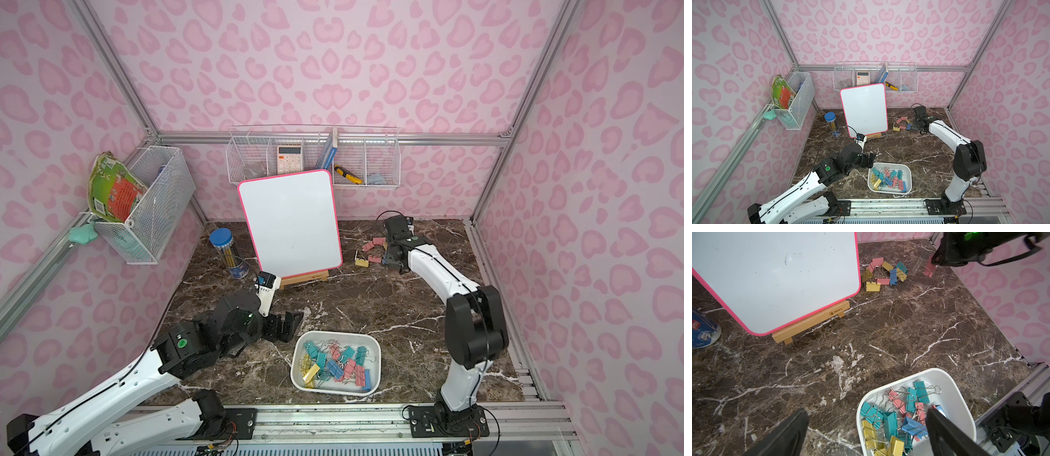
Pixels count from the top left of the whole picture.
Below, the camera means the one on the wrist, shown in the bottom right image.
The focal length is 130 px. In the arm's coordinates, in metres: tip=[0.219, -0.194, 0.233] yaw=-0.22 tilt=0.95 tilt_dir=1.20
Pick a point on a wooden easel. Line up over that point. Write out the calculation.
Wooden easel: at (811, 322)
Going straight down, the gripper lands at: (848, 411)
Gap right in the picture ≈ -0.100 m
Gap up in the picture ≈ 0.176 m
Picture right, in the arm's axes = (cos(yaw), sin(yaw)) = (cos(-0.22), sin(-0.22)) = (0.976, -0.218)
Picture up, in the arm's axes = (-sin(yaw), cos(yaw)) = (0.218, 0.976)
Move = gap right * picture right + gap up * picture up = -0.100 * (0.976, -0.218) + 0.176 * (0.218, 0.976) = (-0.059, 0.194) m
Goal = tip + move = (0.219, -0.194) + (-0.059, 0.194) = (0.160, 0.000) m
Length of the move = sqrt((-0.059)^2 + 0.194^2) = 0.203 m
Already lined up (within 0.02 m)? 0.203 >= 0.02, so no
